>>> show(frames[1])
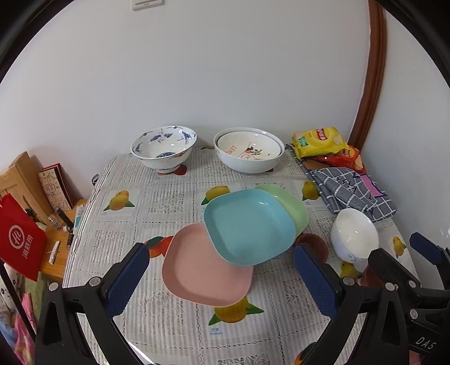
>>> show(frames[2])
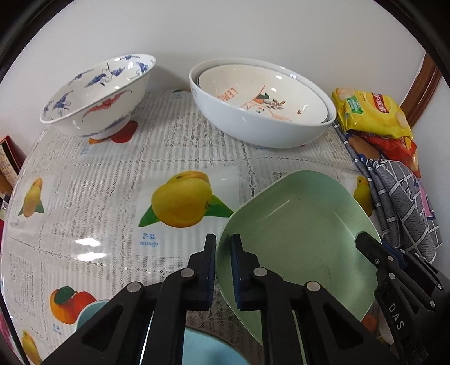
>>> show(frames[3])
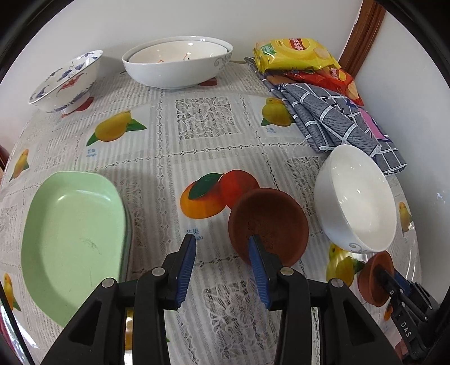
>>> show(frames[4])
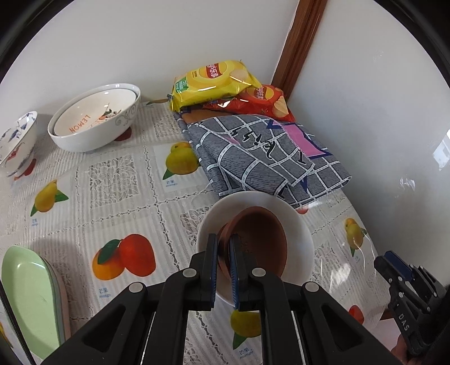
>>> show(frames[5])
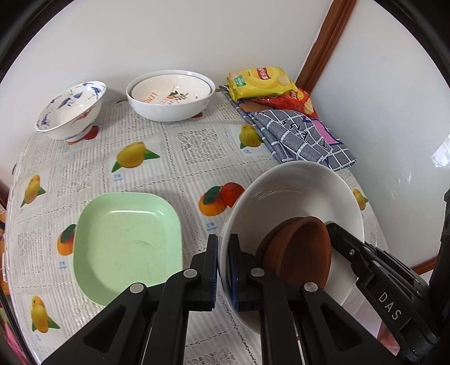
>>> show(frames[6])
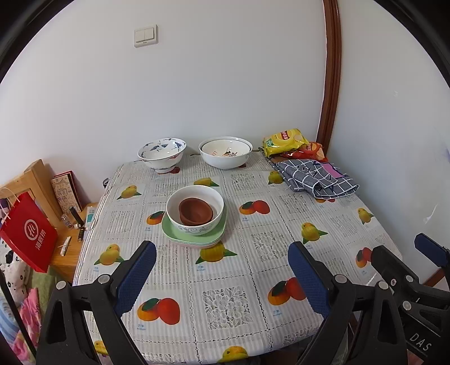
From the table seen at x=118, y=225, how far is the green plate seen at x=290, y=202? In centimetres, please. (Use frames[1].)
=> 38.9 cm
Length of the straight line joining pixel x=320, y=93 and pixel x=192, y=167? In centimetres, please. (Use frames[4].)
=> 44.4 cm
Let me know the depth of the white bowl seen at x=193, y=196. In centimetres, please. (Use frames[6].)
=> 40.9 cm
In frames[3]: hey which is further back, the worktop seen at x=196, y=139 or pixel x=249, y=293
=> the worktop seen at x=196, y=139
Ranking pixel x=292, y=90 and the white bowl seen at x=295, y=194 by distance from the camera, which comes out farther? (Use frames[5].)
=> pixel x=292, y=90
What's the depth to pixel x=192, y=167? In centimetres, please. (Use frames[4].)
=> 26.7 cm
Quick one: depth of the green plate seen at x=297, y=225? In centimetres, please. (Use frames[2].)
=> 15.3 cm
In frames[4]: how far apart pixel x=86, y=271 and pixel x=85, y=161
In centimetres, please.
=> 18.5 cm
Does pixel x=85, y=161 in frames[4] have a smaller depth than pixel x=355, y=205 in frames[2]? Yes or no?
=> no
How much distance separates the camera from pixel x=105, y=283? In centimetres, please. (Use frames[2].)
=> 11.8 cm
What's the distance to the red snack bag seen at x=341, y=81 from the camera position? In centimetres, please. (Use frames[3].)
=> 26.3 cm
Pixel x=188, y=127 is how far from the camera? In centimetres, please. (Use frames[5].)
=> 33.4 cm
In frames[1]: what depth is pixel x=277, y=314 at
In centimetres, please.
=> 22.4 cm
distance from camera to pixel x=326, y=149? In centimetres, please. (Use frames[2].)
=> 23.1 cm
